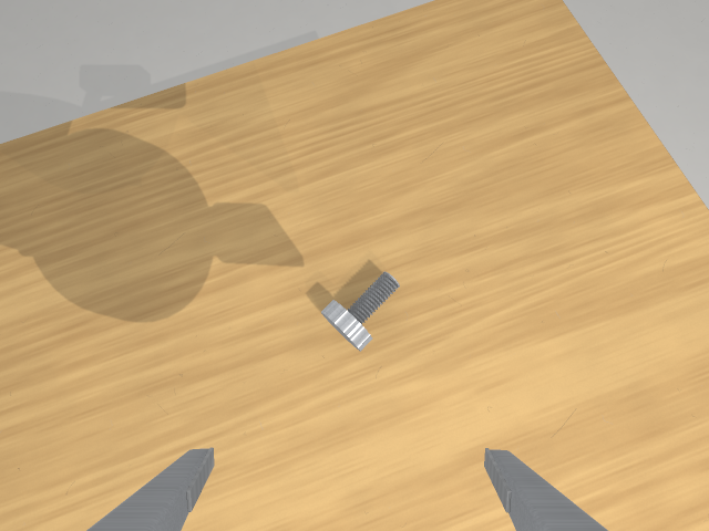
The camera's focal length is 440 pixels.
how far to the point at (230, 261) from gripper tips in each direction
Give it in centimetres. 7.0 left, 1.9 up, 16.2 forward
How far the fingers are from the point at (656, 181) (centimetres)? 25.3
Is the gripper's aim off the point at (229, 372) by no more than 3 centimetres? nope
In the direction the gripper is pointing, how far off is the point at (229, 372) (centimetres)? 13.2
